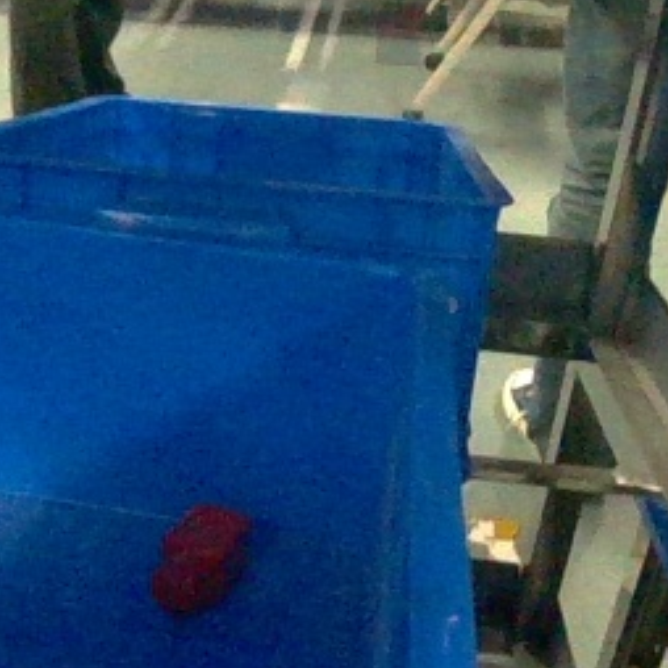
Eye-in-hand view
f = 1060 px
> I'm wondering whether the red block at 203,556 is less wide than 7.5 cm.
yep
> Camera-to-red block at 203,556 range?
around 49.5 cm
